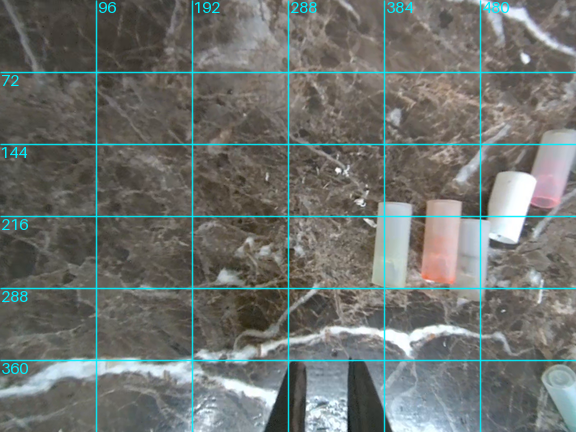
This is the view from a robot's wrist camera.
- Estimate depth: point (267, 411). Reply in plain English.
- About 125 millimeters.
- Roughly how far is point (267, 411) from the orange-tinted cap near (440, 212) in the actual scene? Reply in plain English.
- approx 116 millimeters
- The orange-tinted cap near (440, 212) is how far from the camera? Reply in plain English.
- Around 122 millimeters.
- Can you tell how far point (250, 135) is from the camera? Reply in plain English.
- About 127 millimeters.
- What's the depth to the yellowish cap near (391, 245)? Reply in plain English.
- 119 millimeters or so.
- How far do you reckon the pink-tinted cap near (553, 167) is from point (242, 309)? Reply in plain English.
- Roughly 165 millimeters.
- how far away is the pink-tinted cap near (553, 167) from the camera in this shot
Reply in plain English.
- It's roughly 123 millimeters from the lens.
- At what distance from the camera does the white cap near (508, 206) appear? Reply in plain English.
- It's roughly 121 millimeters from the lens.
